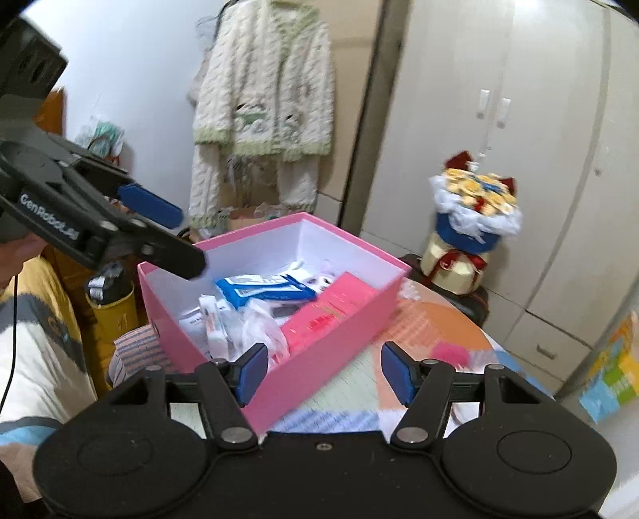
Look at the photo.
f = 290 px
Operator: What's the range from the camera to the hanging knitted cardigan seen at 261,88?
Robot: The depth is 84.8 centimeters.
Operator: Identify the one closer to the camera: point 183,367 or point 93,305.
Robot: Point 183,367 is closer to the camera.
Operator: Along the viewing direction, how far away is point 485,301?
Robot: Depth: 85.2 centimeters.
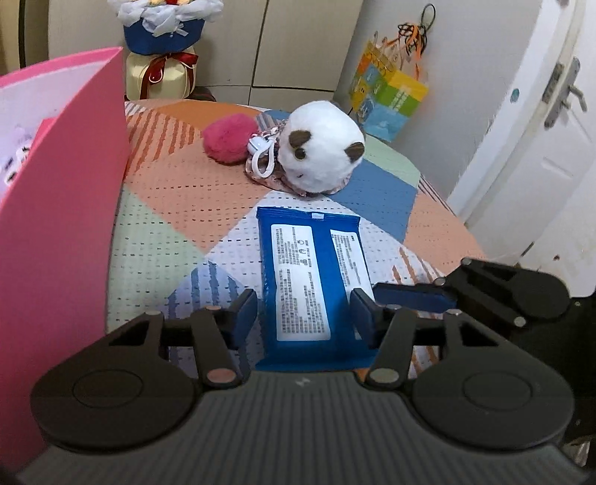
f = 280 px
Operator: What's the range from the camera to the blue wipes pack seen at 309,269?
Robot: The depth is 17.5 centimeters.
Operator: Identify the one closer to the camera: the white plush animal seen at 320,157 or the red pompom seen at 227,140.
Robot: The white plush animal is closer to the camera.
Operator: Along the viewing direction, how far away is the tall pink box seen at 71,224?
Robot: Depth: 9.9 centimeters.
